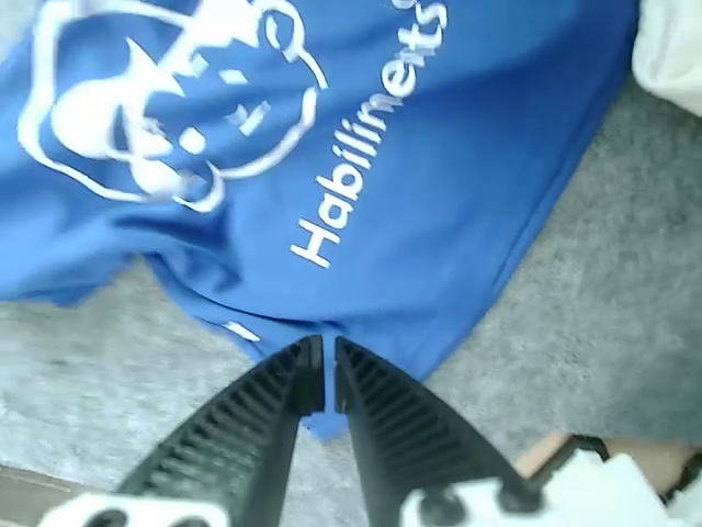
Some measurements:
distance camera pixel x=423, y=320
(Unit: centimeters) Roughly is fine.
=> Around 23 cm.
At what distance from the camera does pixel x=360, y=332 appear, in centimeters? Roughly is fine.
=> Around 24 cm.
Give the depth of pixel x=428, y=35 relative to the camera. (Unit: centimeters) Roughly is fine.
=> Around 20 cm.
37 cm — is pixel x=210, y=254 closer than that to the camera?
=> Yep.
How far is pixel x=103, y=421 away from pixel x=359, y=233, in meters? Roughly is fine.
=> Around 0.19 m.
